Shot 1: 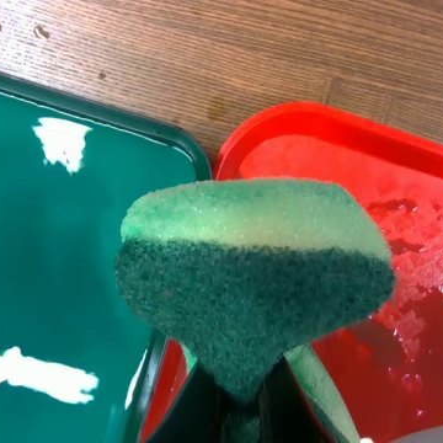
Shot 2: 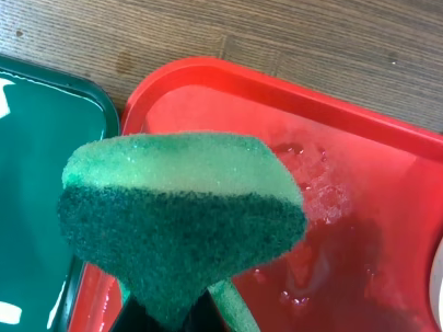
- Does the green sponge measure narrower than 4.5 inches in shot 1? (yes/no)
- yes
